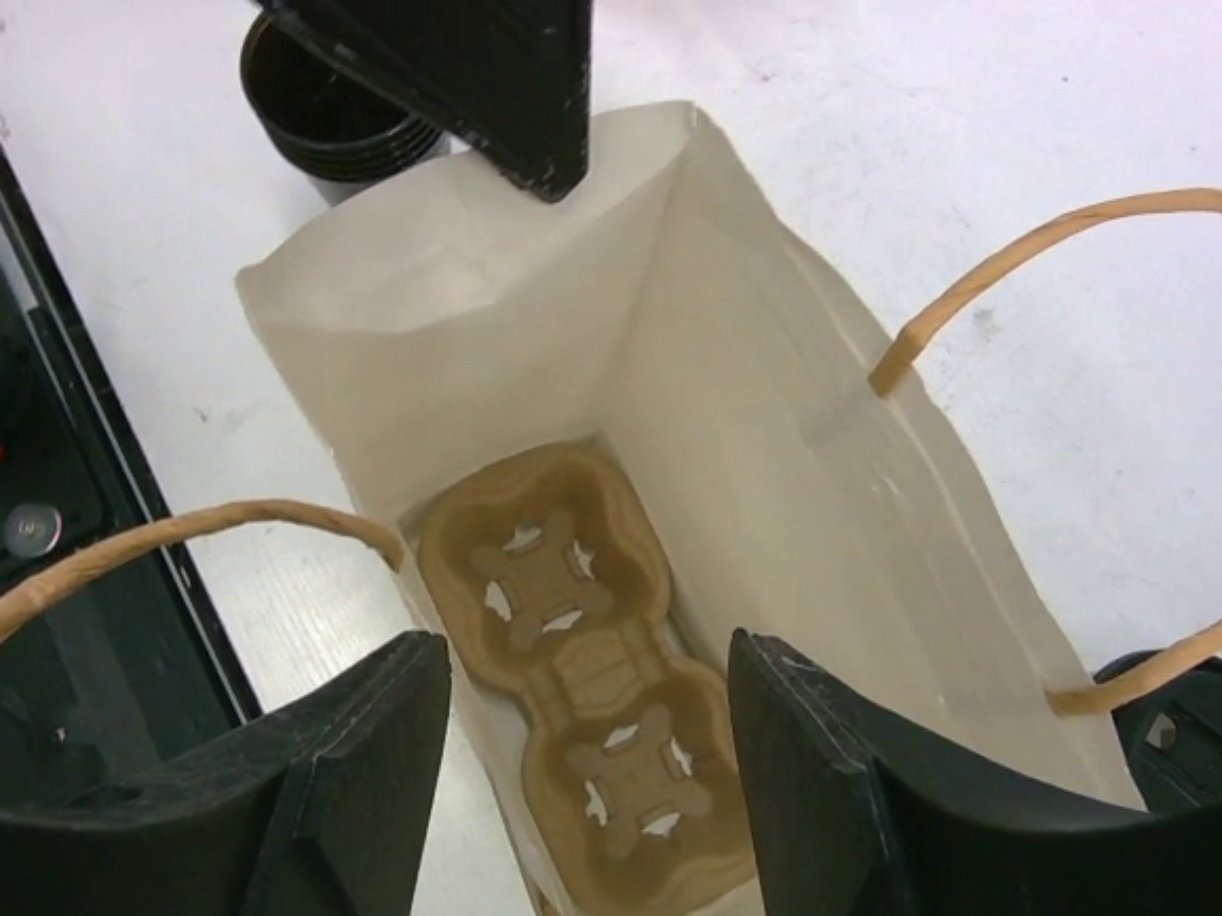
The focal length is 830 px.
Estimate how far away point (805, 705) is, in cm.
10.2
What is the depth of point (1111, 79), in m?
0.493
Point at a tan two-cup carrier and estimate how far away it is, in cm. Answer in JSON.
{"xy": [573, 697], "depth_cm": 37.4}
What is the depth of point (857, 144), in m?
0.483
